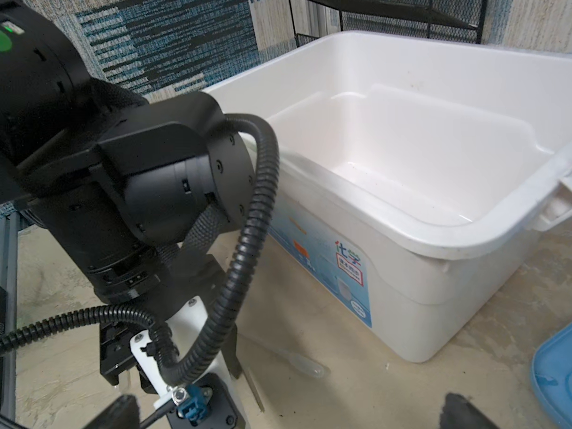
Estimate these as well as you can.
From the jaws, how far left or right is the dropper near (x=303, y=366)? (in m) right by 0.014
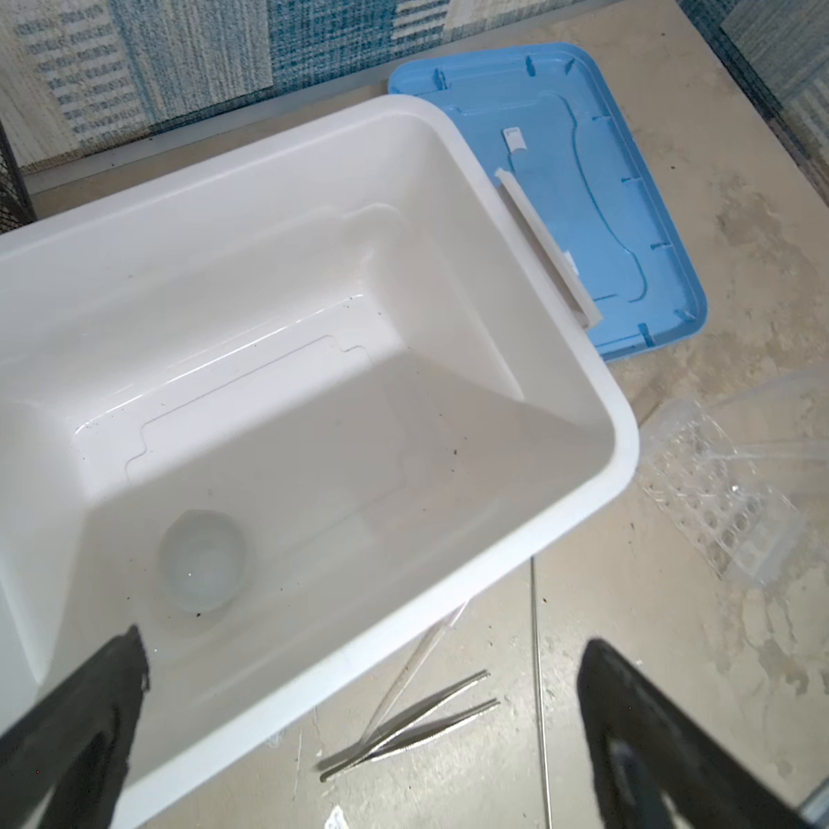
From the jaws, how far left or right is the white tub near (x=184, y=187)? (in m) left by 0.086
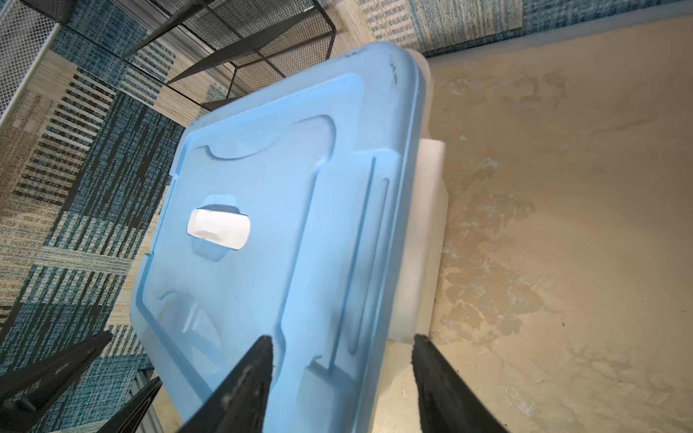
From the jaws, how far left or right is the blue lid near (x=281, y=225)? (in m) left by 0.038
